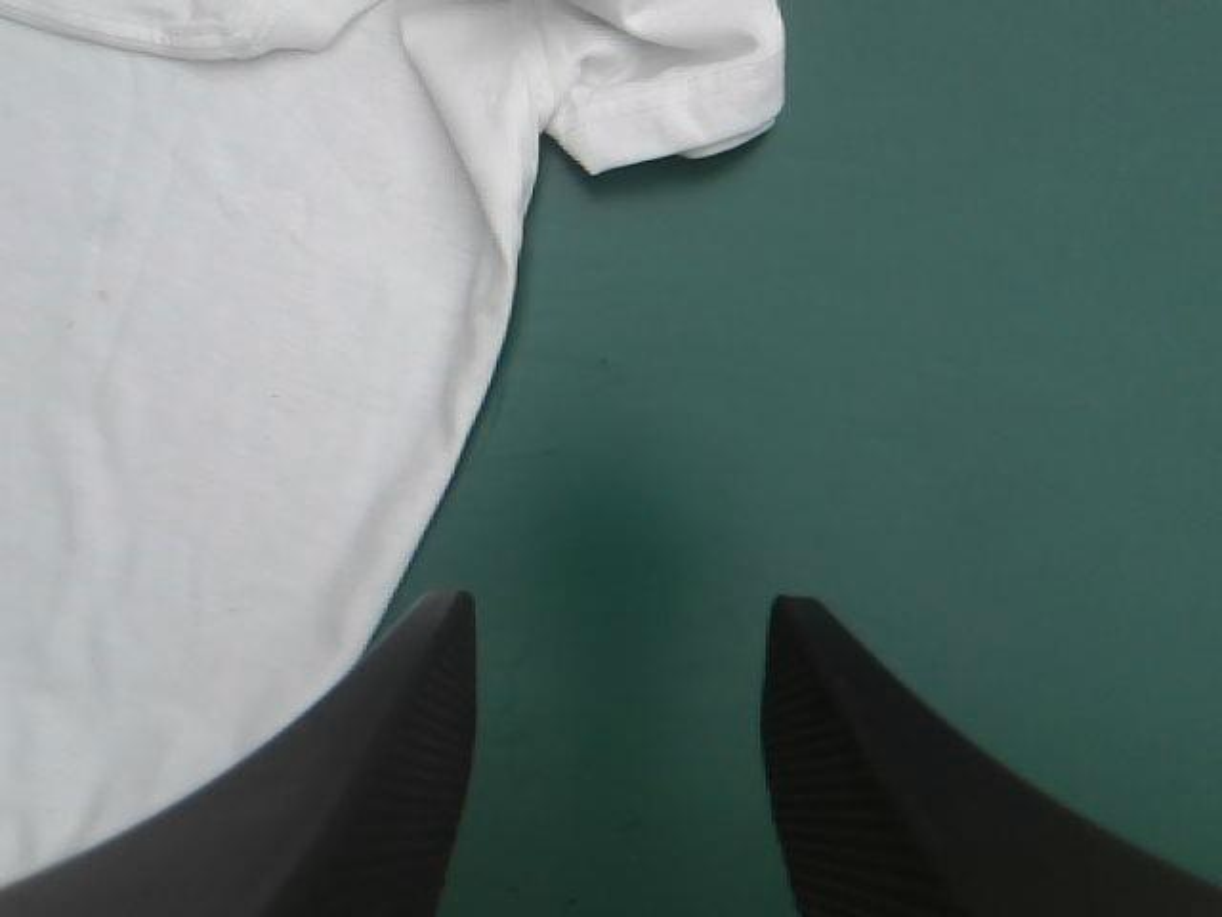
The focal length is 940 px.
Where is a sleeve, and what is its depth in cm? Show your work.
Location: (652, 77)
Endpoints: (550, 86), (783, 86)
Size in pixels = 783 - 550 = 233 px
Real size ~ 7.6 cm
Distance = focal length * real size / size in pixels = 940 * 7.6 / 233 = 30.7 cm
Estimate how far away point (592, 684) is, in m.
0.32
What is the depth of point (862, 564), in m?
0.32
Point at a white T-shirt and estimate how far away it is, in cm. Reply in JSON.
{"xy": [264, 199], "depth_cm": 32.0}
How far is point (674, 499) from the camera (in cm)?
32.1
